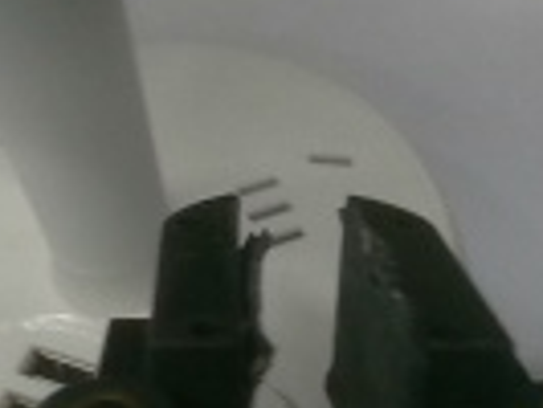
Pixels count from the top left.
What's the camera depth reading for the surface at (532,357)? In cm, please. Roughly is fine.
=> approximately 17 centimetres
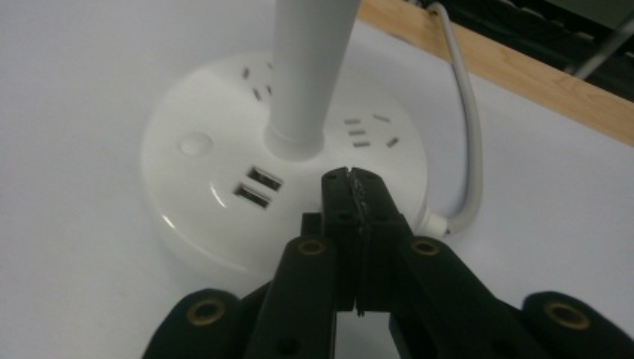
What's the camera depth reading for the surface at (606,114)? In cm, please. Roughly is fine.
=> approximately 27 centimetres
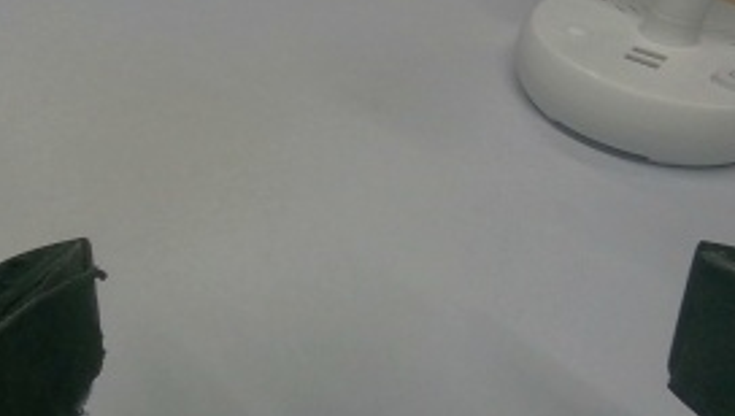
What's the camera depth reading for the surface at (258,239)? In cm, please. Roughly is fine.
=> approximately 19 centimetres
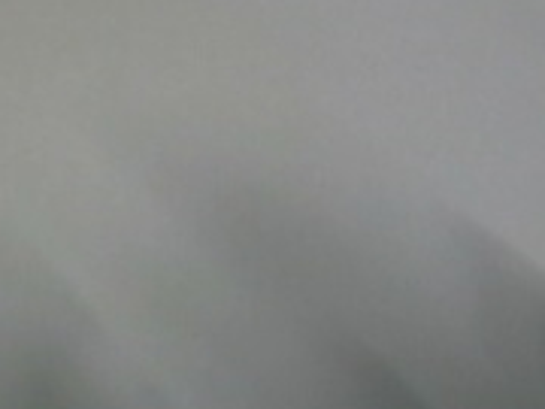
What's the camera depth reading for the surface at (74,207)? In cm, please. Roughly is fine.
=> approximately 15 centimetres
